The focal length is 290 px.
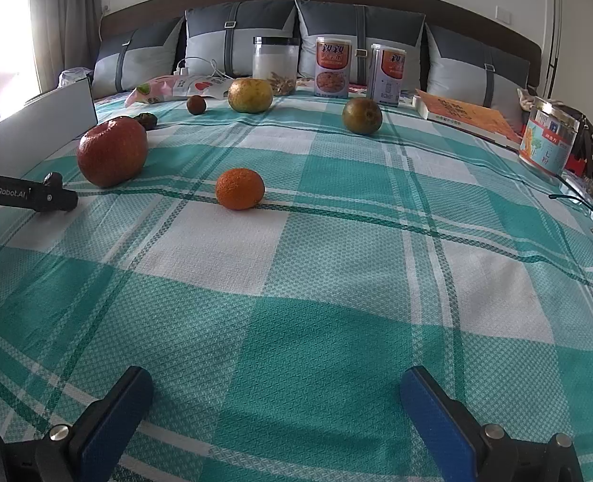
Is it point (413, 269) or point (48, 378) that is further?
point (413, 269)

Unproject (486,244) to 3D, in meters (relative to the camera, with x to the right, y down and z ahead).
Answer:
(0.139, -0.003, 0.181)

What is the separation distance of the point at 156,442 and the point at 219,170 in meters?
0.21

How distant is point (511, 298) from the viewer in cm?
14.2

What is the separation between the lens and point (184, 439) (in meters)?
0.08

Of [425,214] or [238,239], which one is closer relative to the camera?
[238,239]

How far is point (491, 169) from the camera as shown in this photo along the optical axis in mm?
304

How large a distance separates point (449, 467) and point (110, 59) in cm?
185.7

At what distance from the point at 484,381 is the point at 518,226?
0.17m

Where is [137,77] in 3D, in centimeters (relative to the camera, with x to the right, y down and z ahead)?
(-78.2, -88.6, 117.5)

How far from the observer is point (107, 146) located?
0.19 metres

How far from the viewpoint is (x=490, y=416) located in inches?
3.48

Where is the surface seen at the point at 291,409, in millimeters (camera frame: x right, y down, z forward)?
(-1, 61, 94)

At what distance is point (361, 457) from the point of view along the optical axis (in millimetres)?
80

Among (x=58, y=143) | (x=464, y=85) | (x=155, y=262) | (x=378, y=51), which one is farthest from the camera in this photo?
(x=464, y=85)

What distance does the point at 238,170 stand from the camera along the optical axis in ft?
0.62

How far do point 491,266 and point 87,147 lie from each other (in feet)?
1.05

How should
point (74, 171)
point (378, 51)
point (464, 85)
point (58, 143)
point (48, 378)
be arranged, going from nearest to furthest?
point (48, 378), point (74, 171), point (58, 143), point (378, 51), point (464, 85)

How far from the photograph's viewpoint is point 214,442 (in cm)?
8.1

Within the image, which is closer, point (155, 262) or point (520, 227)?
point (155, 262)

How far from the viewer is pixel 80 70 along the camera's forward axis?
110.9cm

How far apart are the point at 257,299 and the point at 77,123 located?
0.49 metres

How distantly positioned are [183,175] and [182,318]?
5.80 inches
